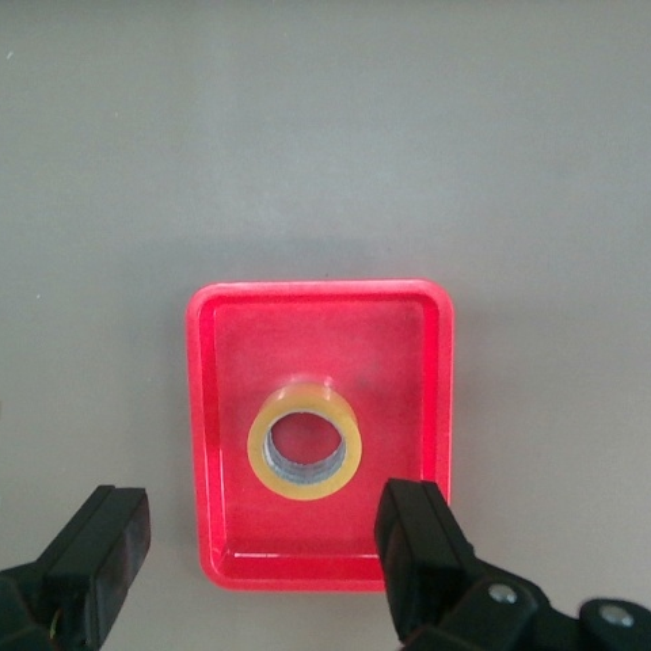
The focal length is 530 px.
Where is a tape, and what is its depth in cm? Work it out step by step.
Pixel: (294, 480)
Edges: (291, 386), (316, 498)
Apparent size = √((316 - 291)² + (498 - 386)²) = 115 px
Real size ≈ 11.6 cm
Depth = focal length × real size / apparent size = 530 × 11.6 / 115 = 53.5 cm
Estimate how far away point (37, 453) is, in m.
0.591
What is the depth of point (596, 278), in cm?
52.8
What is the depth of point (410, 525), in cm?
16.5
